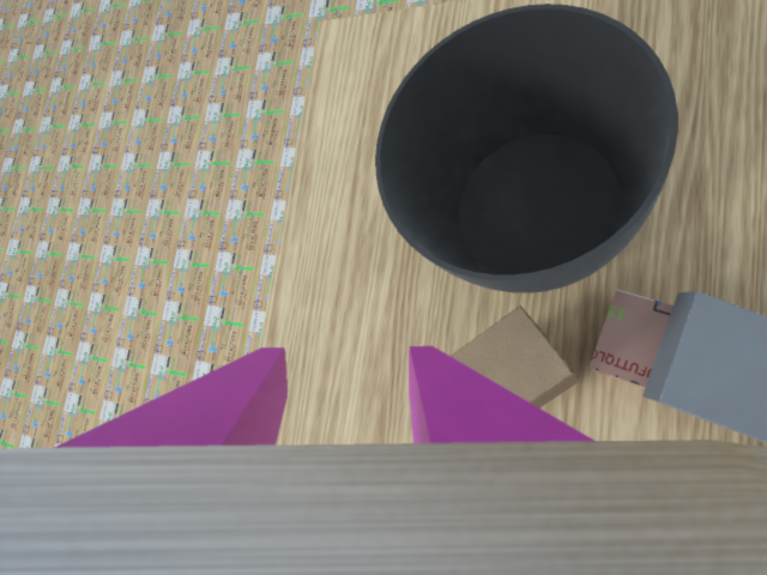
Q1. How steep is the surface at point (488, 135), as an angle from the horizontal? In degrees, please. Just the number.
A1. 73

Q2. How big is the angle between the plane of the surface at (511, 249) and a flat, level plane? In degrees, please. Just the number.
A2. 0

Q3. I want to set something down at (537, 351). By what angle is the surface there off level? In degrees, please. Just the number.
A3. 0

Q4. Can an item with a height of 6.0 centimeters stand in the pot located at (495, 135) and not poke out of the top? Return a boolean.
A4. True

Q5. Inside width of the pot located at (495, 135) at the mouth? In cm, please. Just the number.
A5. 17.2

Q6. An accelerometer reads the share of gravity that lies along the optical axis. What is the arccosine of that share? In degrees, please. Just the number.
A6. 25

